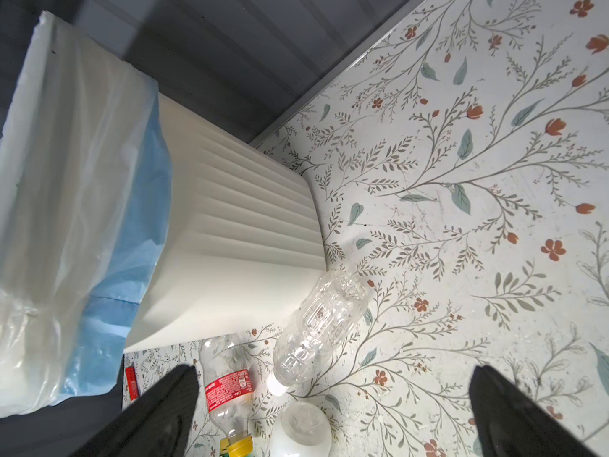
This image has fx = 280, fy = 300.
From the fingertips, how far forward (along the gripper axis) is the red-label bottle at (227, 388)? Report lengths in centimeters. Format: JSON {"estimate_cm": 18.8}
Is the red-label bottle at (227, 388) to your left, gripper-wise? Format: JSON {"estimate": true}
